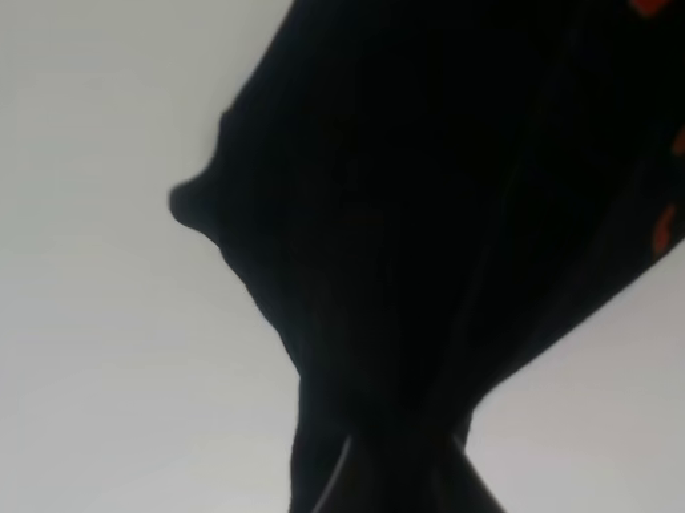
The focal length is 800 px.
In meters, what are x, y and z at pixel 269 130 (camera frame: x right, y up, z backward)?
(-0.032, 0.054, -0.351)

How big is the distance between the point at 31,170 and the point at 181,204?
8.7 centimetres

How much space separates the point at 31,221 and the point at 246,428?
0.492 feet

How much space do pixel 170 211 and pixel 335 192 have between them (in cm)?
8.9

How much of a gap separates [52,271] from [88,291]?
22 millimetres

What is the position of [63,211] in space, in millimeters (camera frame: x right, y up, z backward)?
(-137, 22, -404)

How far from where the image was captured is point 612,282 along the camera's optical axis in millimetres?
332

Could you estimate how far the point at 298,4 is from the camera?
34.8cm

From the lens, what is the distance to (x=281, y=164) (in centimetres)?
35.0

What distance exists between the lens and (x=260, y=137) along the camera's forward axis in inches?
13.87

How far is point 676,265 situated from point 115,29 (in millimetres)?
272

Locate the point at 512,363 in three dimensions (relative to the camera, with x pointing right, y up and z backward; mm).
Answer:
(74, -46, -347)

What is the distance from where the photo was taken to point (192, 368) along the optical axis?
39.1cm

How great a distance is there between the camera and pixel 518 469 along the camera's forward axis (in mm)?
353

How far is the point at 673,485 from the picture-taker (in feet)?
1.088

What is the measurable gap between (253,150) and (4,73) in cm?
14.4

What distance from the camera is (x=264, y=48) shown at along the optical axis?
1.185 ft

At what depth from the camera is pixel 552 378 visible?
1.130 feet
